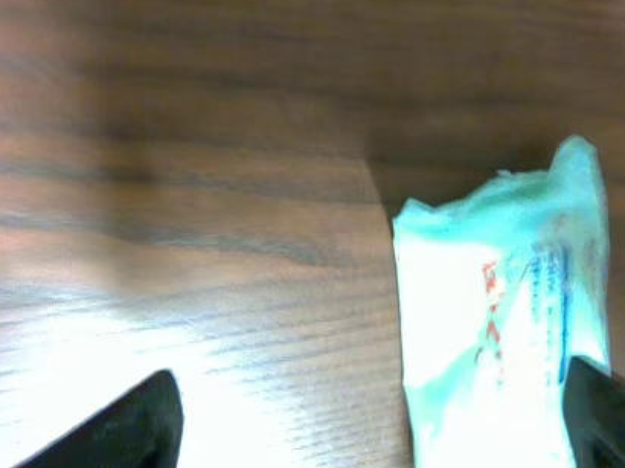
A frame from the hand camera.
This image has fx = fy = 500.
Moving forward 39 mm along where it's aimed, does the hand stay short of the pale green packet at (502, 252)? Yes
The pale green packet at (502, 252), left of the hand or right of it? Right
